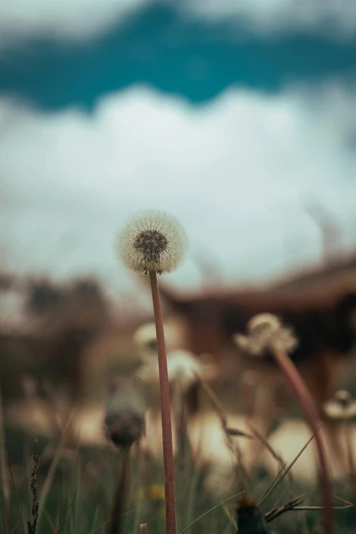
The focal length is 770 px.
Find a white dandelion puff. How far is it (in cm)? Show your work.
Pixel: (152, 243)
Opposite edges: (116, 249), (187, 238)
Apparent span = sqrt((187 - 116)^2 + (249 - 238)^2) = 72 px
True span ≈ 4.5 cm
Depth = focal length * true span / apparent span = 770 * 4.5 / 72 = 48.1 cm
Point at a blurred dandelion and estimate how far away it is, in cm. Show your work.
Pixel: (124, 414)
Opposite edges: (123, 378), (125, 447)
Apparent span = sqrt((125 - 123)^2 + (447 - 378)^2) = 69 px
True span ≈ 3.8 cm
Depth = focal length * true span / apparent span = 770 * 3.8 / 69 = 42.4 cm
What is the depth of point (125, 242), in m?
0.489
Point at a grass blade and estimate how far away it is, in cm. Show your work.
Pixel: (284, 473)
Opposite edges: (258, 505), (320, 425)
Apparent span = sqrt((320 - 258)^2 + (505 - 425)^2) = 101 px
True span ≈ 7.2 cm
Depth = focal length * true span / apparent span = 770 * 7.2 / 101 = 54.9 cm
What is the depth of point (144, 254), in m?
0.471
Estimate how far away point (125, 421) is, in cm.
42.4
